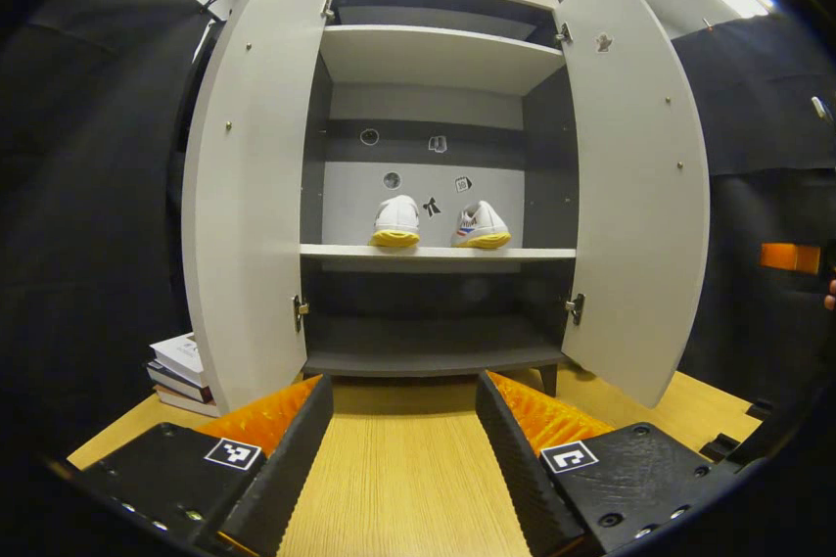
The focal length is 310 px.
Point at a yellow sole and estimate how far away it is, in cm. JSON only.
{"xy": [387, 237], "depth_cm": 41.6}
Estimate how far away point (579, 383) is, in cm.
52.3
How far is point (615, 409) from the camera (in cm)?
40.7
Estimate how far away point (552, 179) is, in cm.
56.3
